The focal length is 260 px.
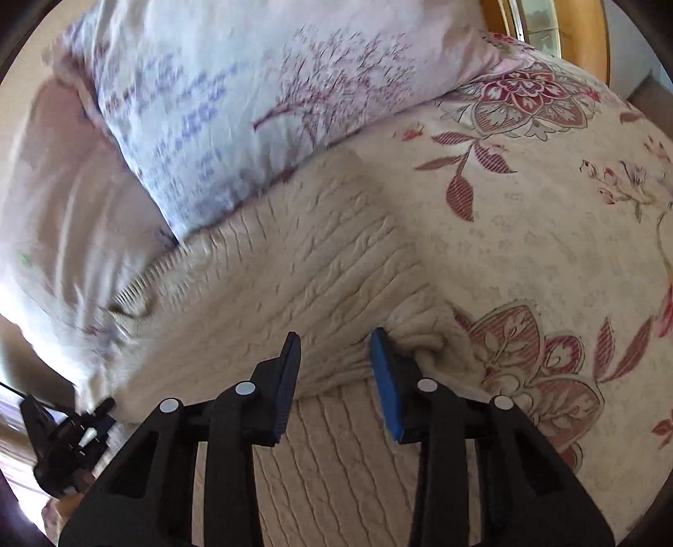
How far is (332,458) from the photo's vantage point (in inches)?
3.84

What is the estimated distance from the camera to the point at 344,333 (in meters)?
0.12

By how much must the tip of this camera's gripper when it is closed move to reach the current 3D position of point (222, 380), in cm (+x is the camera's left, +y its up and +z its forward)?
(7.5, -2.9, 2.1)

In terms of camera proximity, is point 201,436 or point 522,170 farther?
point 522,170

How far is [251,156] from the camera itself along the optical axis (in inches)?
6.97

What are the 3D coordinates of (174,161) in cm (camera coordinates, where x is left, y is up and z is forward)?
(13.6, 9.8, 17.3)

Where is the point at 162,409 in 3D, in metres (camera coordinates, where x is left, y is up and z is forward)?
(0.055, -0.042, 0.062)

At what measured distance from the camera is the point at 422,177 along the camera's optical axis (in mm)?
145

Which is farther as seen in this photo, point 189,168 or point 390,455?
point 189,168

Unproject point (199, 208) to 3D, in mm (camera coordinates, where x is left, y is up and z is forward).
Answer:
(120, 61, 202)

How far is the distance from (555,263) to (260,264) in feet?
0.56

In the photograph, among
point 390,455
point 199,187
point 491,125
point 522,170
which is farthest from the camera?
point 199,187

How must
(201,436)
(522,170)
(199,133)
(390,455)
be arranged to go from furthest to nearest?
(199,133), (522,170), (390,455), (201,436)

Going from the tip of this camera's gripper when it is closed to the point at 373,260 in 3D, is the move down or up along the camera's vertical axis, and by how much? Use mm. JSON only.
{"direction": "up", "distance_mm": 45}

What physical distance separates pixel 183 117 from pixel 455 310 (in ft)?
0.74

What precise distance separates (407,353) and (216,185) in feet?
0.61

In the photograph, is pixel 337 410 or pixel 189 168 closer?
pixel 337 410

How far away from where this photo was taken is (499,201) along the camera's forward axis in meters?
0.11

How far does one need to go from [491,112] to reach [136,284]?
1.262ft

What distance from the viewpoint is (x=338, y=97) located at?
15.4 centimetres

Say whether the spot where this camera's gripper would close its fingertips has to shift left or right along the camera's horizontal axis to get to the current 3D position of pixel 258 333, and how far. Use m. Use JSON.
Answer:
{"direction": "left", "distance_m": 0.047}

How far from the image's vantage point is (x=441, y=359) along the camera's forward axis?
95 mm

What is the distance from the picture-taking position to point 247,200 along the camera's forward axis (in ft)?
0.69

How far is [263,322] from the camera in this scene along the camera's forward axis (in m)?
0.15

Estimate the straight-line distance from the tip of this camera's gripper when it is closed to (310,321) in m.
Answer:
0.02

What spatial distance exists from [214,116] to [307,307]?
15.7cm

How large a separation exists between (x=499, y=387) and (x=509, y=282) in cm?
4.5
